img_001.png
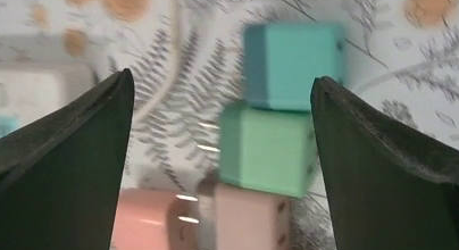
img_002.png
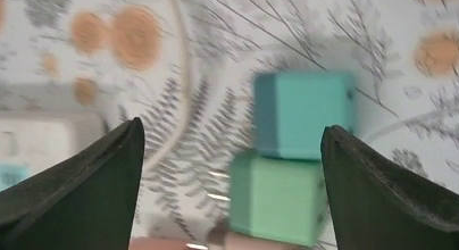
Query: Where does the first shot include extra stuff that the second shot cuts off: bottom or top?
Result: bottom
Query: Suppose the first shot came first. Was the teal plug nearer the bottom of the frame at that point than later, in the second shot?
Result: no
